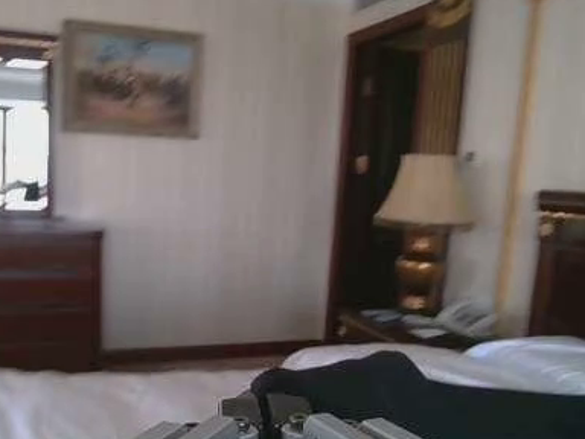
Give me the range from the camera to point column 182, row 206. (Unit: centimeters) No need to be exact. 369 cm.
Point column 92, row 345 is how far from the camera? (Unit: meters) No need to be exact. 3.03 m.
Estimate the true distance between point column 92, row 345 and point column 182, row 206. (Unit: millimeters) 1053 mm.
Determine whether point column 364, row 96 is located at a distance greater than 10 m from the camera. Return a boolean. False
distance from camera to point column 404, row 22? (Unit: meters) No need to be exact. 3.44 m.
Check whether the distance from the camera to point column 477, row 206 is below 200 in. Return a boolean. True
